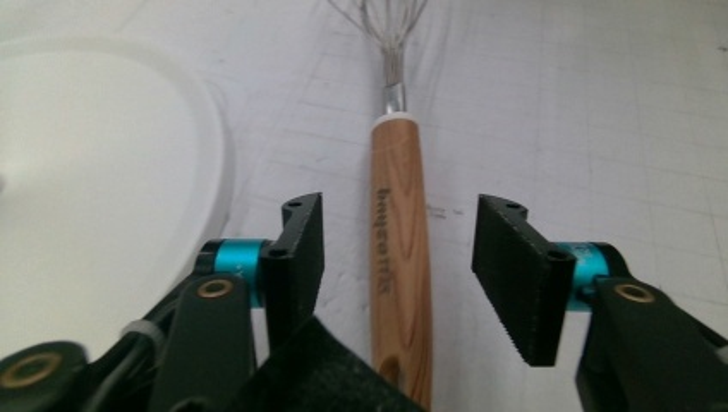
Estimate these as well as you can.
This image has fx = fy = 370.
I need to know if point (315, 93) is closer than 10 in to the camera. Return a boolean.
True

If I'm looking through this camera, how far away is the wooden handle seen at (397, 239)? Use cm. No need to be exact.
13

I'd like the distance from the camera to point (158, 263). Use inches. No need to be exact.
6

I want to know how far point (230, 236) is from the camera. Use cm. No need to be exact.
16

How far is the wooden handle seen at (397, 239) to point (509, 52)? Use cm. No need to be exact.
14

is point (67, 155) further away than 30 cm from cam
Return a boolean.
False

